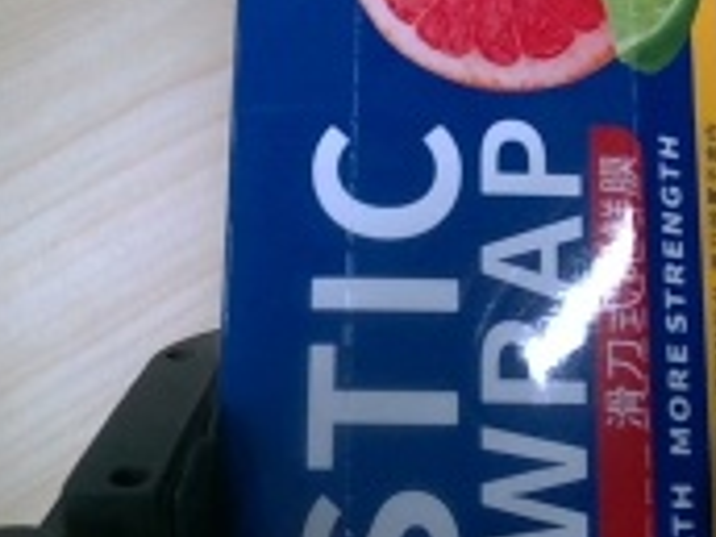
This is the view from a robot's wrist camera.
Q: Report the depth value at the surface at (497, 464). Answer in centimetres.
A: 9 cm.
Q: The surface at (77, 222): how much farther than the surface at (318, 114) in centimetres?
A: 17 cm.
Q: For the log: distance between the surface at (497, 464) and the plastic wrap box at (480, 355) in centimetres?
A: 1 cm.
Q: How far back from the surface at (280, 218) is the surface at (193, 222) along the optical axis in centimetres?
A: 18 cm.
